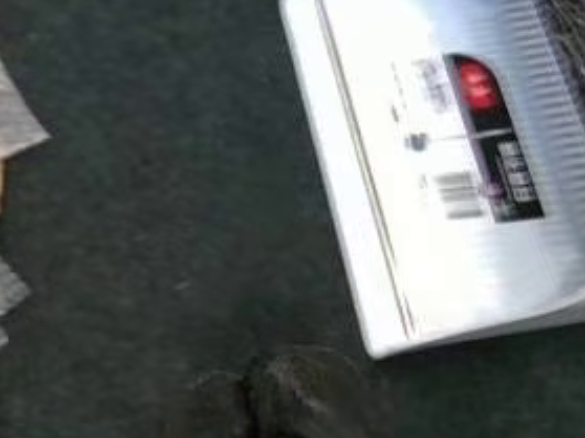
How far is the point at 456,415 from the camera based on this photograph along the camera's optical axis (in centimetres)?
47.7

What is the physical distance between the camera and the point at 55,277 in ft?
1.582

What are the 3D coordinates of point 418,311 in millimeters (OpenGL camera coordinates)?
(71, -53, -495)

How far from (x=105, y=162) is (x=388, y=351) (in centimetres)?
20.4

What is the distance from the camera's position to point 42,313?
0.471 m

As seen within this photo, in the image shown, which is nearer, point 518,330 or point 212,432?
point 212,432

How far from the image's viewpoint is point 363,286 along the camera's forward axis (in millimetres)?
499

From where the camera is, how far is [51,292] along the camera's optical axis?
478mm

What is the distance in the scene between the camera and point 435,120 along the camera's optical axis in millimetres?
556

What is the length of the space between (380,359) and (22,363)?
0.200 metres

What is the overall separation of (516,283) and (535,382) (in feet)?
0.189

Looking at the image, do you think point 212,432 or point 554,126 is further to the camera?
point 554,126

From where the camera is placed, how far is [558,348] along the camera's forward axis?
0.502 meters

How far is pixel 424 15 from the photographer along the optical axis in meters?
0.587

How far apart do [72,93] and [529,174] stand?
0.291 meters

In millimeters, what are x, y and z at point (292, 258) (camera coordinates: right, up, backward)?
(-1, -24, -507)

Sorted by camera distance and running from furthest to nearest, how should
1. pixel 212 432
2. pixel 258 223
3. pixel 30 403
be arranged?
pixel 258 223
pixel 30 403
pixel 212 432

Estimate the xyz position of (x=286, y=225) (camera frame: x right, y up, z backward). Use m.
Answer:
(-0.004, -0.004, -0.516)

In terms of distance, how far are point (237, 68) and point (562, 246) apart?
9.08 inches

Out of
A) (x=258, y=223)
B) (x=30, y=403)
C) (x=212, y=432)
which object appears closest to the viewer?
(x=212, y=432)

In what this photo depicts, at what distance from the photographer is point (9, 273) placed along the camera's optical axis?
1.489 feet

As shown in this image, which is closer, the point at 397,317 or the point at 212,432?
the point at 212,432

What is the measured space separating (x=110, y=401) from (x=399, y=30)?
12.18 inches
